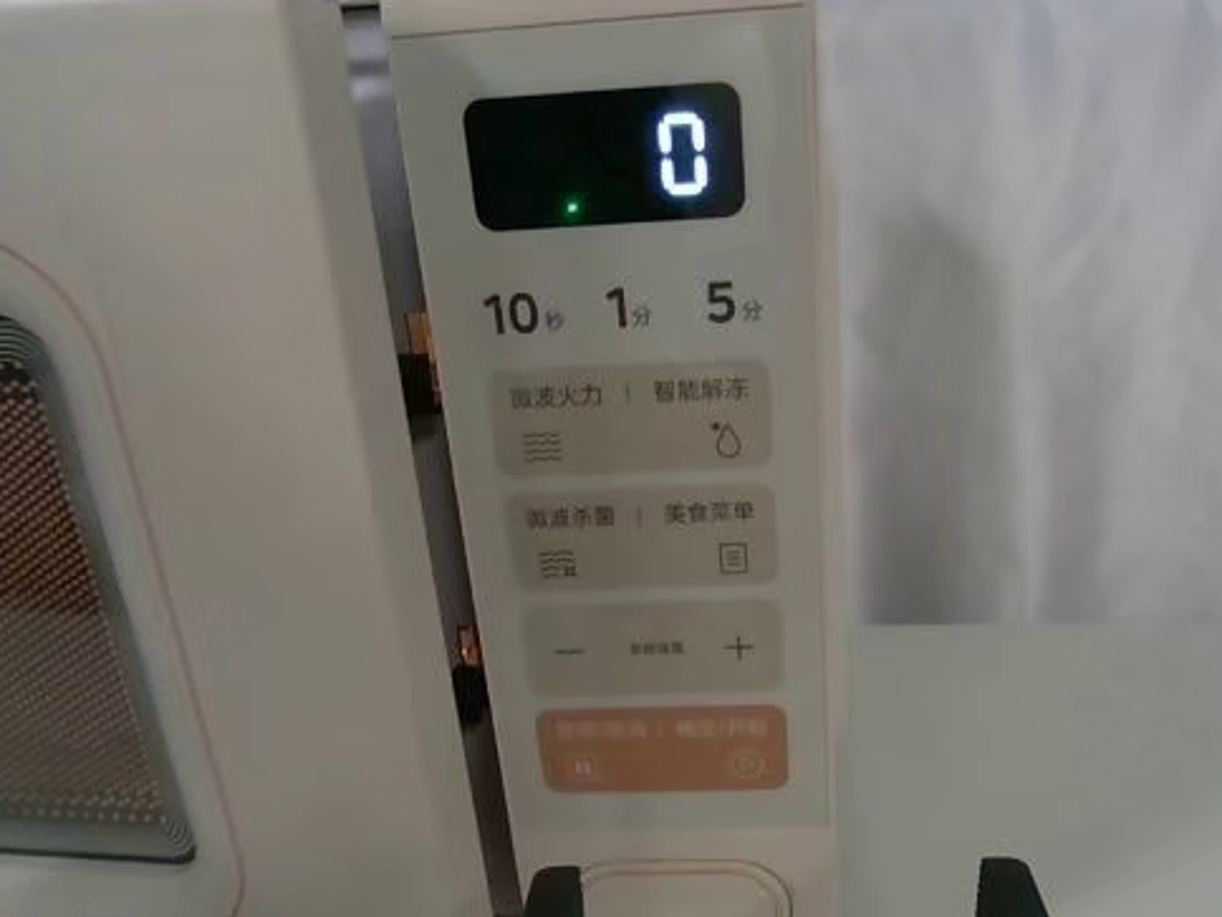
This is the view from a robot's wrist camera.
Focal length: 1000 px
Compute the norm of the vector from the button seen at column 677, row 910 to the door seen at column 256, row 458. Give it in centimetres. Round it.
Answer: Looks like 15 centimetres.
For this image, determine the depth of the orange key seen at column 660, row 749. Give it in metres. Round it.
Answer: Around 0.23 metres.
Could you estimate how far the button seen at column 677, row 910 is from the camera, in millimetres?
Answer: It's 252 millimetres away.
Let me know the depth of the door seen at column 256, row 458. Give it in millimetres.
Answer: Its depth is about 162 millimetres.
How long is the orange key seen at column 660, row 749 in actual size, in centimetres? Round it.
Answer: About 6 centimetres.
